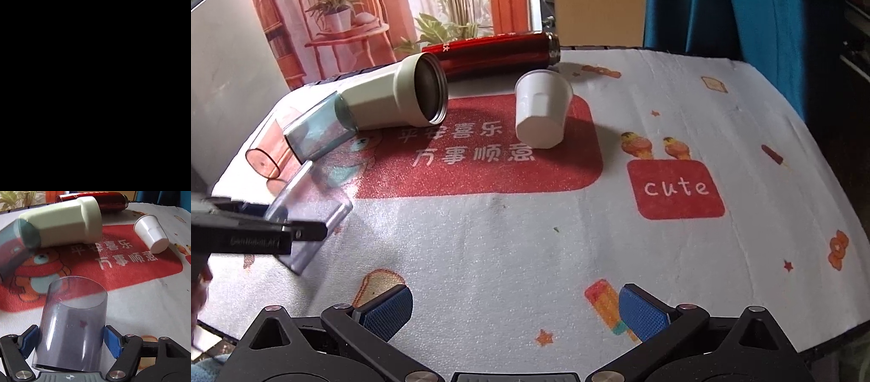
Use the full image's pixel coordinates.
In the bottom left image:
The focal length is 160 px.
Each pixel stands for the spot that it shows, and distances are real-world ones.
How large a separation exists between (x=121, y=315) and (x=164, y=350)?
0.430ft

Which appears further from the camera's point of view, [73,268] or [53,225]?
[73,268]

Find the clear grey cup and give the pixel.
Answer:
(73,327)

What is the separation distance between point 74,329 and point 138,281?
0.17 meters

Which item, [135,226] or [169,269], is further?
[135,226]

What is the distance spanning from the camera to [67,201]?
24.1 centimetres

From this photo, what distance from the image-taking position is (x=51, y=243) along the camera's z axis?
9.96 inches

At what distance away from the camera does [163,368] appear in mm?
63

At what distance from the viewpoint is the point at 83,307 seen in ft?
0.44

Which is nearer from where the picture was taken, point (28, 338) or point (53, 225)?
point (28, 338)

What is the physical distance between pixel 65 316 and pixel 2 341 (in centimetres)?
5.6

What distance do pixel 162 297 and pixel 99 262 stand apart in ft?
0.40

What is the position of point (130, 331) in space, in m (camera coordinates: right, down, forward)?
(0.047, 0.058, 0.201)

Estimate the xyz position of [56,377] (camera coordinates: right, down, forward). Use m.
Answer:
(-0.015, 0.038, 0.057)

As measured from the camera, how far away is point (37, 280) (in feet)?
0.74

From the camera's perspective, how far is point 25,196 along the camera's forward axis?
0.68 metres

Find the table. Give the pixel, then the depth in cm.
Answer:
(147, 306), 23.1 cm

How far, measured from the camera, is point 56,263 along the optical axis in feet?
0.83

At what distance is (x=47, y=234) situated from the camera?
0.23m
